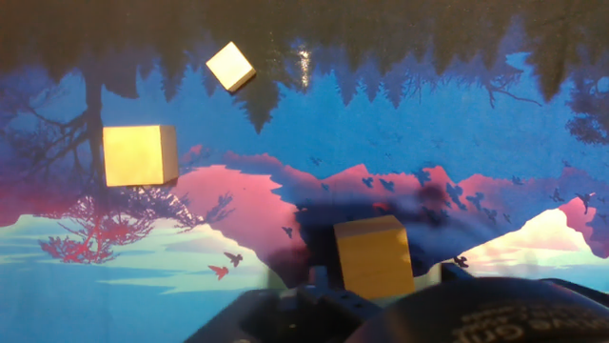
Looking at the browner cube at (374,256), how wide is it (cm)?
The browner cube at (374,256): about 6.0 cm.
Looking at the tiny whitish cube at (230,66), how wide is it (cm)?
The tiny whitish cube at (230,66): about 3.2 cm.
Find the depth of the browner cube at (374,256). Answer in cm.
Its depth is about 37.2 cm.
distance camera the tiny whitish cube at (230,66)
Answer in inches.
It's about 15.0 in away.
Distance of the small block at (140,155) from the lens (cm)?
The small block at (140,155) sits about 36.9 cm away.
